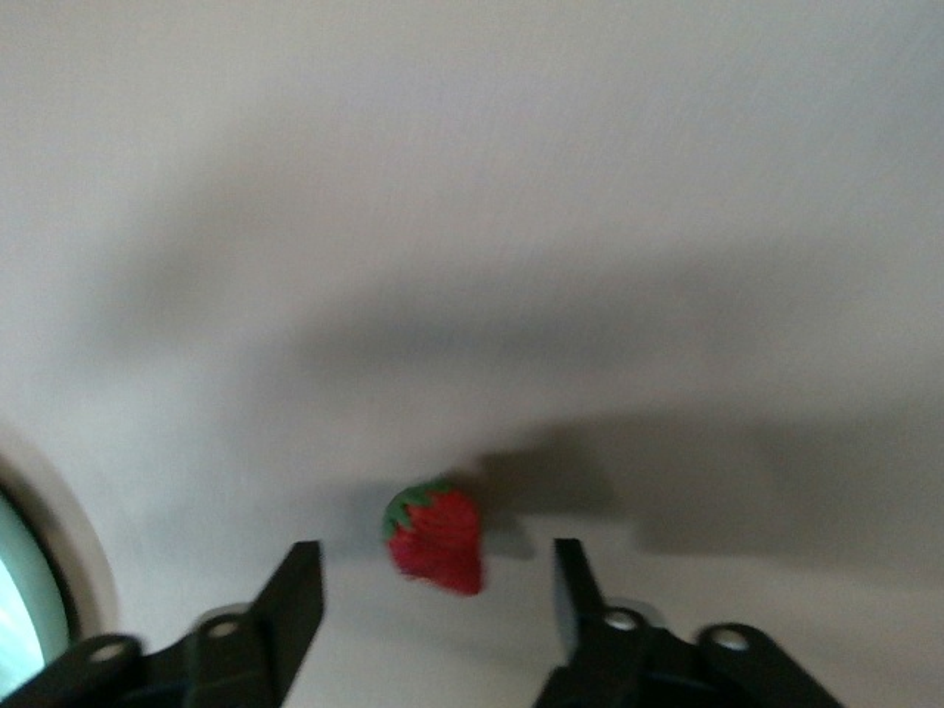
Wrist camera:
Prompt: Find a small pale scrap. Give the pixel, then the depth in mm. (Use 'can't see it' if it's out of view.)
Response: can't see it

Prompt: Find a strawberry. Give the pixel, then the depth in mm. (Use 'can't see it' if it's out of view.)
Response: 438,539, 179mm

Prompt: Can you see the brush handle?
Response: nope

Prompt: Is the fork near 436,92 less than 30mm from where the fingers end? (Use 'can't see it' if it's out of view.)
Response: can't see it

